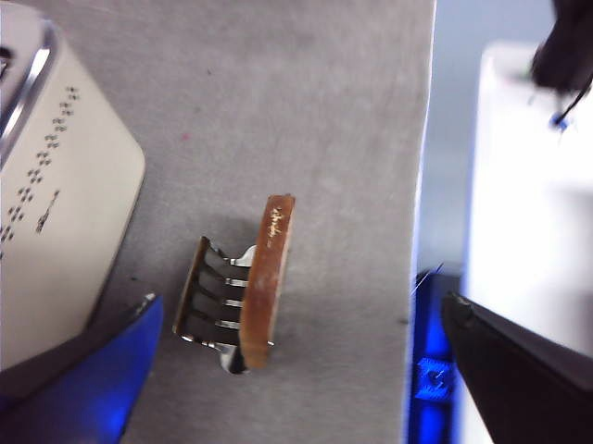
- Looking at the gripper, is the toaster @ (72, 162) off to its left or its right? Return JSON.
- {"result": "left"}
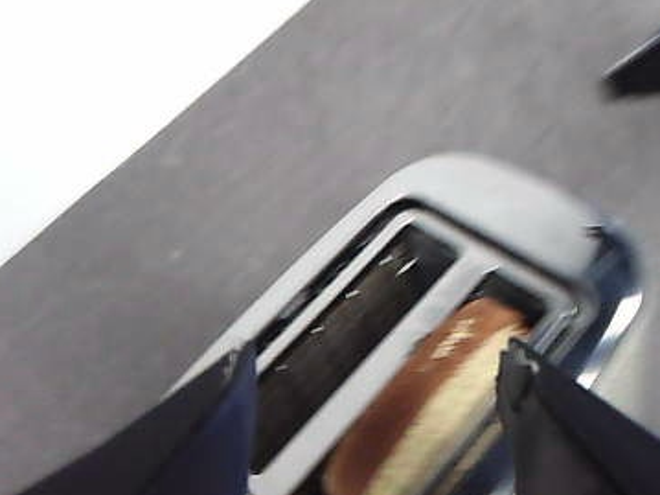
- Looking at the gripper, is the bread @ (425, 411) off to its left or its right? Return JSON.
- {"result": "right"}
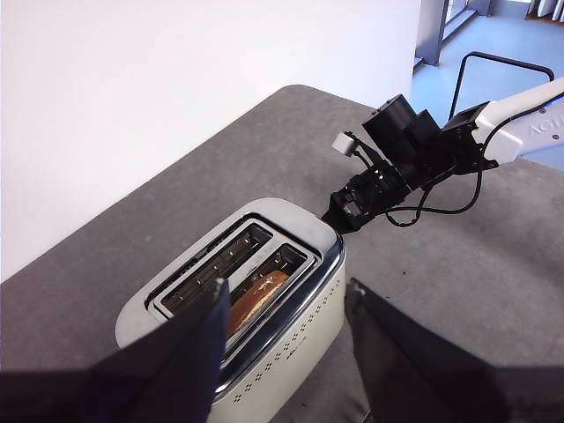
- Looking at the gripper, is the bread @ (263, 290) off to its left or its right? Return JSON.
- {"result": "left"}
